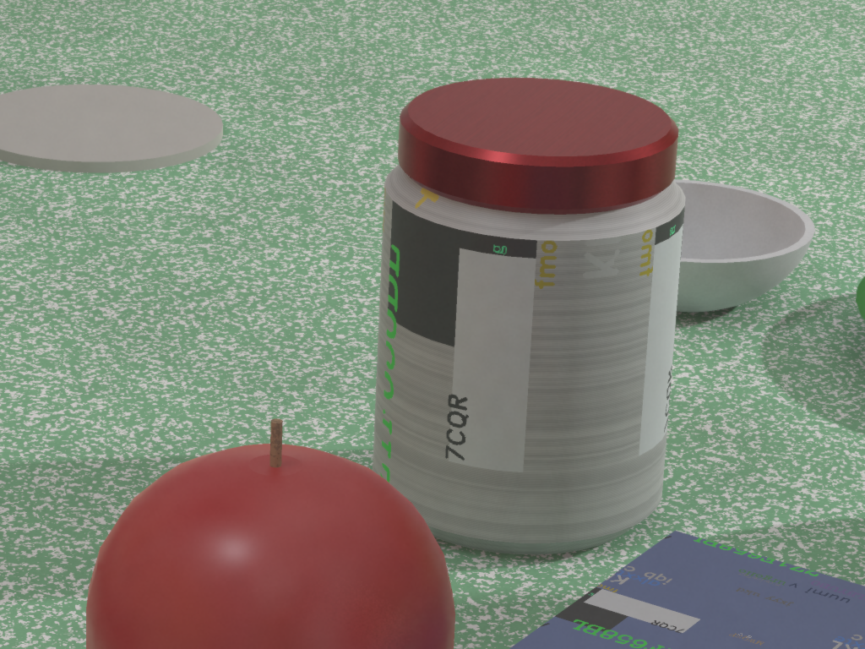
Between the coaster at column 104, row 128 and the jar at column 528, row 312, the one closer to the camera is the jar.
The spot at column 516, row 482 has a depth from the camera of 30.7 inches.
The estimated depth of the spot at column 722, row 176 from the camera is 43.0 inches.
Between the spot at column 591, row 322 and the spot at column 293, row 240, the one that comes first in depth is the spot at column 591, row 322.
